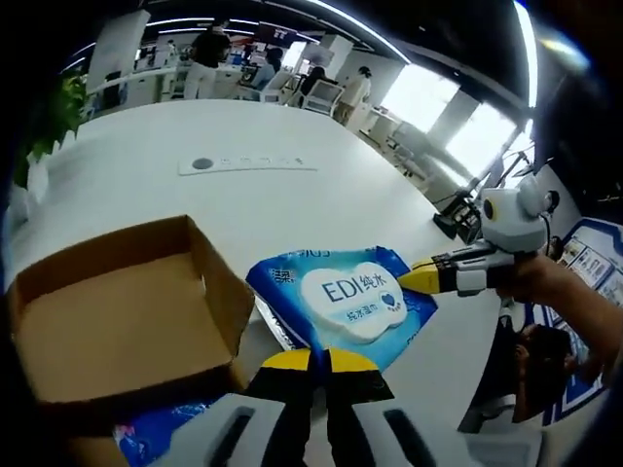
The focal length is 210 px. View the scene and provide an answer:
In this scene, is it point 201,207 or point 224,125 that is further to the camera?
point 224,125

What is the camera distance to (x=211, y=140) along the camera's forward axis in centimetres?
36.2

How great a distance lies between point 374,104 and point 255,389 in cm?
503.9

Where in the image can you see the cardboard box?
(117, 311)

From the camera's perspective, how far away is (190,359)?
0.080 metres

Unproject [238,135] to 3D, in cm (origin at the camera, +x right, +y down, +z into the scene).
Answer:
(-20.2, -29.1, 41.6)

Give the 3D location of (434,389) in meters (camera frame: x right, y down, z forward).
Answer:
(0.160, 0.192, 0.209)

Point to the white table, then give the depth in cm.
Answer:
(292,203), 32.5 cm

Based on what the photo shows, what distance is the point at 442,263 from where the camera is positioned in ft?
0.624

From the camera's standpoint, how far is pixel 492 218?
161 millimetres

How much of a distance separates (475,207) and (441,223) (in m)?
0.256

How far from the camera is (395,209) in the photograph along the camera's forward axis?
0.472m

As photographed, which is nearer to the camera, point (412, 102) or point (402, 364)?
point (402, 364)

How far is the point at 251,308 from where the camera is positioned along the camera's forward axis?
0.295 feet

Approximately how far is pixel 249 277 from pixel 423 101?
4837mm

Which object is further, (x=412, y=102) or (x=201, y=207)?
(x=412, y=102)

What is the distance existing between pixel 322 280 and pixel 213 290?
7.9 centimetres

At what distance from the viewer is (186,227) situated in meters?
0.176

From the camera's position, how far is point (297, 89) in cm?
225.9
